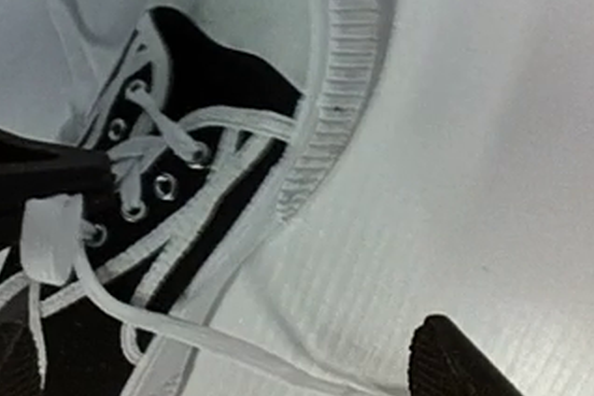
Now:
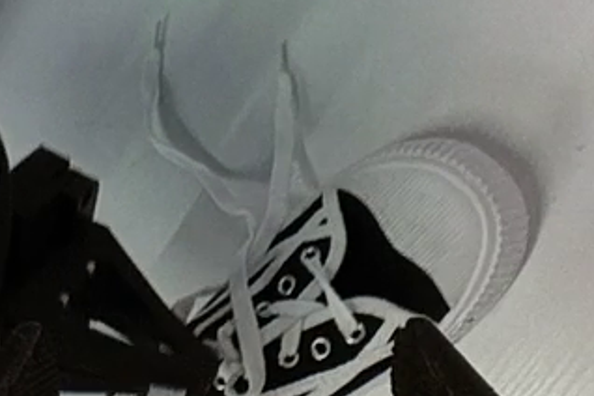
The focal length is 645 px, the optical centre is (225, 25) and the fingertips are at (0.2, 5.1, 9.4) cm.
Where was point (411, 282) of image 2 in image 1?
[246, 77]
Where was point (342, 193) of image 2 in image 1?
[155, 10]
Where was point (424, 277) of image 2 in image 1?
[258, 63]
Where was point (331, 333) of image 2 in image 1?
[172, 164]
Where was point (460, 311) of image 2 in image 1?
[314, 93]
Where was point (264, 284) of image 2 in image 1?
[96, 139]
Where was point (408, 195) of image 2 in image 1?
out of view
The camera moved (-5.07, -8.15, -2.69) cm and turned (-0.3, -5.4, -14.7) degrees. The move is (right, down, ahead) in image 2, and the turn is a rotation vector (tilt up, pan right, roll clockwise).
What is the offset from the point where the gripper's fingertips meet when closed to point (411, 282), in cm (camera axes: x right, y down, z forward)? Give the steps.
In image 1: (246, 77)
Lens distortion: too large to triangulate
Depth ~ 22.9 cm
Right of the camera ~ 7.2 cm
Down from the camera ~ 10.0 cm
From the fingertips = (right, down, depth) - fingertips = (7.2, 10.0, 22.9) - (0.2, 5.1, 9.4) = (7.0, 4.9, 13.5) cm
If I closed now, would that point be between the fingertips? no
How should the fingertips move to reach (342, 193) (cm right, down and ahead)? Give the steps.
In image 1: (155, 10)
Lens distortion: small
Without the rotation = (155, 10) rotated by (0.3, 5.4, 14.7) degrees = (222, -3)
Parallax in y = -3 - 193 = -196 px
Pixels from centre = -3 - 25 = -28 px
Depth = (focal length * move down - pixels from centre * move ahead) / parallax = (645 * (-8.15) - (-28) * (-2.69)) / (-196) = (-5256.75 - 75.32) / (-196) = -5332.07 / (-196) = 27.2 cm
Right of the camera ~ 5.1 cm
Down from the camera ~ 7.3 cm
From the fingertips = (right, down, depth) - fingertips = (5.1, 7.3, 27.2) - (0.2, 5.1, 9.4) = (4.9, 2.2, 17.8) cm
If I closed now, would that point be between the fingertips? no
